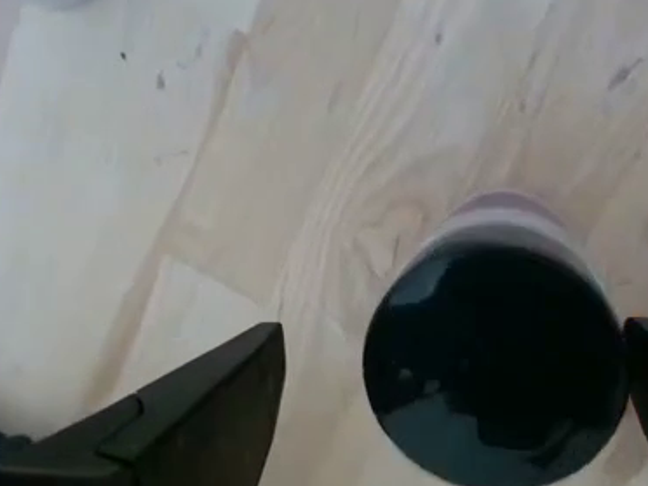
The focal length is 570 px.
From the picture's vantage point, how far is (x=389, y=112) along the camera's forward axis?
0.204m

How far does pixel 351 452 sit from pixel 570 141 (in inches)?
5.97

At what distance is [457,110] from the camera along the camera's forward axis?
196 mm

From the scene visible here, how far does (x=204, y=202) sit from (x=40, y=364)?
0.119 m

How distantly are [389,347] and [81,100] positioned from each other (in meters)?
0.200

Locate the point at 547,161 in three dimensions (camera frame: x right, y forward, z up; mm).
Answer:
(78, 189, 29)

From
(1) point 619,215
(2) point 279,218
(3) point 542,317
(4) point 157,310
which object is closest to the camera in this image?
(3) point 542,317

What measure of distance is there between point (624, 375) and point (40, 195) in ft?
0.809

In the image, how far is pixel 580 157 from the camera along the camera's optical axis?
0.185 meters

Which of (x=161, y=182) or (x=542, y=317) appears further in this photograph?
(x=161, y=182)

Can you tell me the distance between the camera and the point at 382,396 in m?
0.096

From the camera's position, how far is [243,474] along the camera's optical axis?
8.9 cm

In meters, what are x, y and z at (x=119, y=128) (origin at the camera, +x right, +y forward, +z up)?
(-0.082, 0.241, 0.047)

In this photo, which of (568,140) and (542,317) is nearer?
(542,317)

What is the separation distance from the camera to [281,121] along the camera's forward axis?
0.218 meters

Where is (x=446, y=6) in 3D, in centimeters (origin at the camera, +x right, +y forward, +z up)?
(4.3, 19.0, 8.2)

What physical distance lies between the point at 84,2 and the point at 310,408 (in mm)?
187

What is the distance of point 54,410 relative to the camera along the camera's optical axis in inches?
11.12

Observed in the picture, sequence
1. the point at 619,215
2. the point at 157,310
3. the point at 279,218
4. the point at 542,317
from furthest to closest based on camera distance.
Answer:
the point at 157,310 → the point at 279,218 → the point at 619,215 → the point at 542,317

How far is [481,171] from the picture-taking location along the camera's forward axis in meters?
0.197

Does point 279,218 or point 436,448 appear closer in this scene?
point 436,448

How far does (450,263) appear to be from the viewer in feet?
0.294
